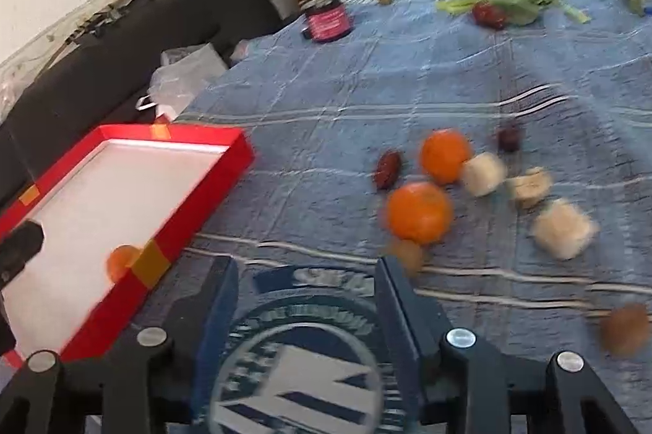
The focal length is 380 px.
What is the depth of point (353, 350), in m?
0.165
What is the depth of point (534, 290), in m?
0.150
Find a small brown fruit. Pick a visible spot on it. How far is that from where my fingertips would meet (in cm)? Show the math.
Where the fingertips would meet: pixel (306, 277), depth ≈ 12.9 cm
Small brown fruit: pixel (388, 166), depth ≈ 24.0 cm
Ahead = object depth − fingertip depth = 24.0 − 12.9 = 11.1 cm
Right of the fingertips ≈ 5.4 cm
Down from the fingertips ≈ -4.0 cm
Straight-line distance = √(ahead² + right² + down²) = √(11.1² + 5.4² + (-4.0)²) = 13.0 cm
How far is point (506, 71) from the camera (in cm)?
27.0
